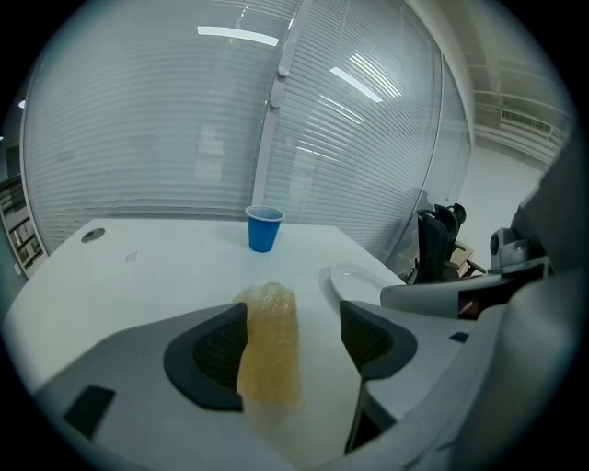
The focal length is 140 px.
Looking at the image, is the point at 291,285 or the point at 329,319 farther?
the point at 291,285

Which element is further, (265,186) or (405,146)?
(405,146)

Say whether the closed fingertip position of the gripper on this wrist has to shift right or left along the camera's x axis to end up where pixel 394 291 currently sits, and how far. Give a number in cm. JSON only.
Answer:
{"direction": "right", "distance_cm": 7.4}

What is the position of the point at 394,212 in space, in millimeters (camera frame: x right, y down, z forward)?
(659, -131, 780)

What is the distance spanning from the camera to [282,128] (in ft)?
1.131

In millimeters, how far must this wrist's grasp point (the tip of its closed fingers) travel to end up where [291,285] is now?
101

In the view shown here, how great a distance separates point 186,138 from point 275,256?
37.7cm

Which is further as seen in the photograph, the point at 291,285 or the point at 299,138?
the point at 299,138

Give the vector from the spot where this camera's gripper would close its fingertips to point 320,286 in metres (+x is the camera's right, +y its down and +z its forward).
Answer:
(0.038, 0.036, 0.108)

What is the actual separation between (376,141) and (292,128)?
388 mm

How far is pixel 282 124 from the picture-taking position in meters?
0.339

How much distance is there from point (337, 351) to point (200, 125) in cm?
52.0

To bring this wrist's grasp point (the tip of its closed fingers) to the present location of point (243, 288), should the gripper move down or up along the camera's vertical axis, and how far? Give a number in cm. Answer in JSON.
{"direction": "down", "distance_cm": 2.5}

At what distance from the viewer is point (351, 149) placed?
0.456 metres

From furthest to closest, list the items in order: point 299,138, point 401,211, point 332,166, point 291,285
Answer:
point 401,211 → point 332,166 → point 299,138 → point 291,285

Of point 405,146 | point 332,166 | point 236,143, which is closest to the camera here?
point 236,143

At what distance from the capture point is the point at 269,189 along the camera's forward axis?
1.405 feet

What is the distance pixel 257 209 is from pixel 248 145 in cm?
21.2

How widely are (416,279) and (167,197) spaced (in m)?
1.310

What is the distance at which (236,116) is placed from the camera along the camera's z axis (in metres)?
0.284

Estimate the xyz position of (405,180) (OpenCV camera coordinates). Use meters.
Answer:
(0.679, -0.316, 0.673)

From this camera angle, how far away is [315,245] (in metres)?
0.337

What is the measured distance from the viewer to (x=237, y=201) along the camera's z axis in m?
0.403

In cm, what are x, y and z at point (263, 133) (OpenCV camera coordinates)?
(-7.6, -25.8, 31.1)

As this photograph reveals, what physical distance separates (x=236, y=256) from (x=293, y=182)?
0.314 m

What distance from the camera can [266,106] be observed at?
28.6 centimetres

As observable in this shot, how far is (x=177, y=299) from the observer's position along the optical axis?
13.4 cm
